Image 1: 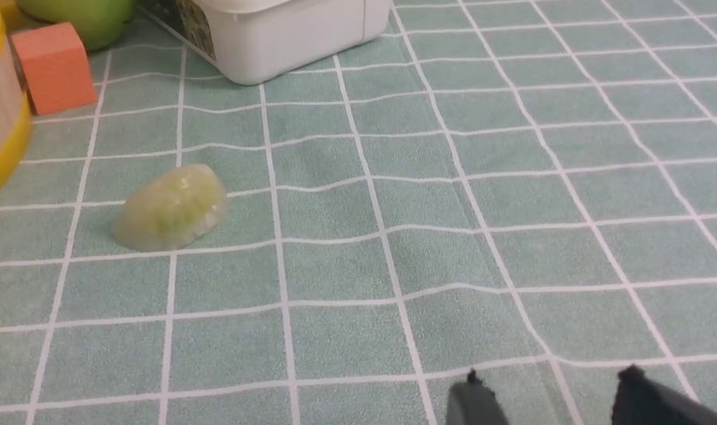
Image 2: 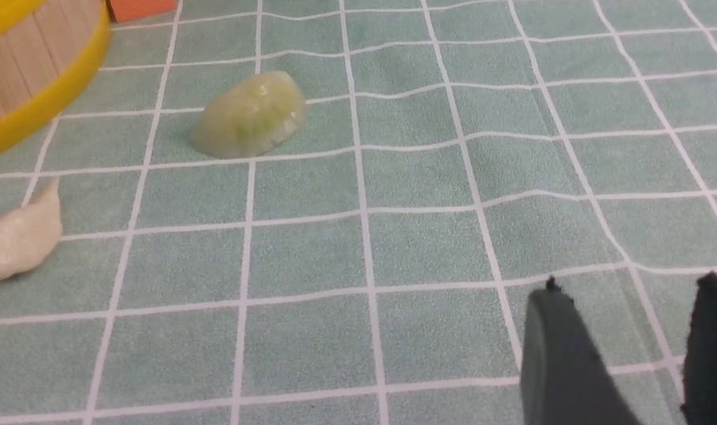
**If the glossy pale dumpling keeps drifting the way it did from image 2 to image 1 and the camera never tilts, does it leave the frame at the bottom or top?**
bottom

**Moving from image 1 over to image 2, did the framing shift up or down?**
down

